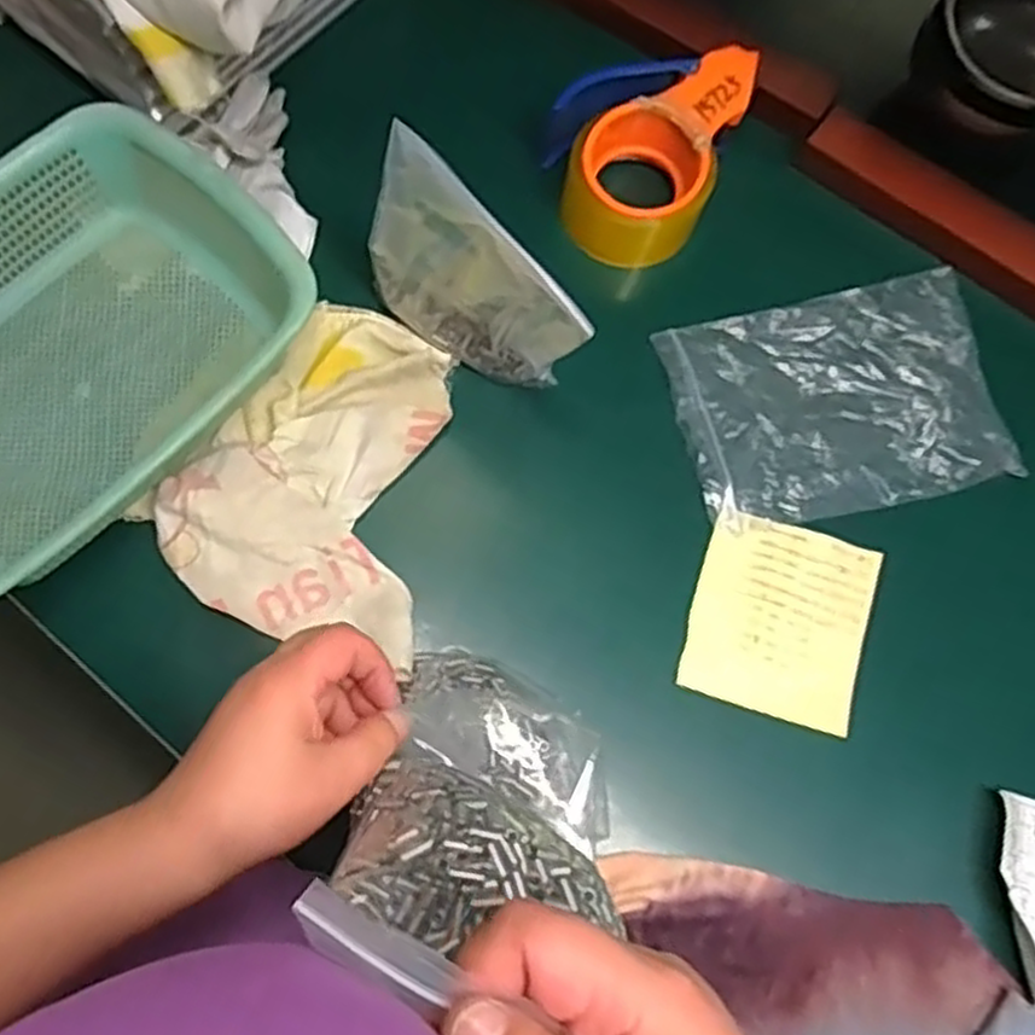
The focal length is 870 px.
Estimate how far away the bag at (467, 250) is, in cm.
51.4
